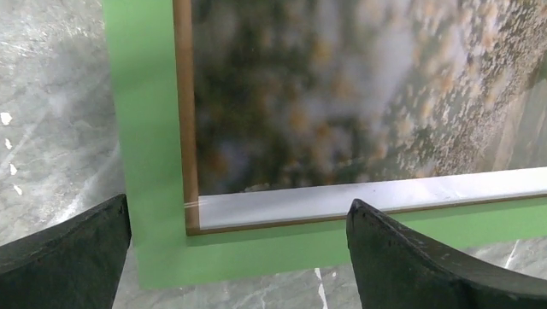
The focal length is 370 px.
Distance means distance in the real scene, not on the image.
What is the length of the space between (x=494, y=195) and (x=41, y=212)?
20.9 cm

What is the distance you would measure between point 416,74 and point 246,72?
0.069m

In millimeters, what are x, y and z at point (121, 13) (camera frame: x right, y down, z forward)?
(-46, -43, 110)

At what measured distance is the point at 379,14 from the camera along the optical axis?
0.138m

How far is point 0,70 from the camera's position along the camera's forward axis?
0.121m

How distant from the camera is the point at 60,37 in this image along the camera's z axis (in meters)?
0.122

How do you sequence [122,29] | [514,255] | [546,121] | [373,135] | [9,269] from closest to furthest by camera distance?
1. [9,269]
2. [122,29]
3. [373,135]
4. [546,121]
5. [514,255]

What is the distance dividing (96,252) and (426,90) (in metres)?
0.138

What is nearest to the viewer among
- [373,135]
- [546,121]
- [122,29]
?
[122,29]

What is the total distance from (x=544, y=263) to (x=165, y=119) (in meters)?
0.258

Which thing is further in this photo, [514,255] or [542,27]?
[514,255]

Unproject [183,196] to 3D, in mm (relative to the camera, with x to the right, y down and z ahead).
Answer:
(-34, 16, 138)

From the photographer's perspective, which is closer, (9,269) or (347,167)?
(9,269)

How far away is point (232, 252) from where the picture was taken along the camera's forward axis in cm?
15.4

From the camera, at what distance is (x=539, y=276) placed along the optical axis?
9.82 inches

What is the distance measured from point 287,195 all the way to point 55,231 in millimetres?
89

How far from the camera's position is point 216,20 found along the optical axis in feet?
0.408

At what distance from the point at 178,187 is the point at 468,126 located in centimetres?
12.9

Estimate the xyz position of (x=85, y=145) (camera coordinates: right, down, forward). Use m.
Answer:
(-0.073, -0.003, 0.139)

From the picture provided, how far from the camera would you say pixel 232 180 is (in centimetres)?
14.8

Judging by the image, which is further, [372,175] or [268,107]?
[372,175]

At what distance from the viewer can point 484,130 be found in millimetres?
171

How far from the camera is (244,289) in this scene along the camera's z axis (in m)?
0.188
